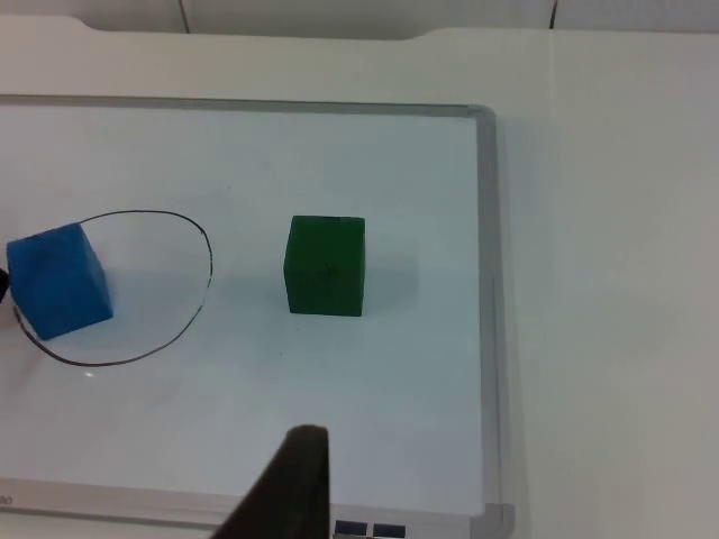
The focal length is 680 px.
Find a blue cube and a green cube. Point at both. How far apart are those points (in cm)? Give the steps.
Blue cube: pixel (60, 282), depth ≈ 42.8 cm
Green cube: pixel (327, 266), depth ≈ 42.4 cm
Difference in the image plane ≈ 16.6 cm
Depth difference = 42.8 - 42.4 = 0.4 cm
Total distance = sqrt(difference in the image plane^2 + depth difference^2) = sqrt(16.6^2 + 0.4^2) = 16.6 cm
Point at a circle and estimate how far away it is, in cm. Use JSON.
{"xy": [208, 256], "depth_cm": 50.5}
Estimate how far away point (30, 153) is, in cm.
59.5
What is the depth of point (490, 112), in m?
0.598
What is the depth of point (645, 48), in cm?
65.7
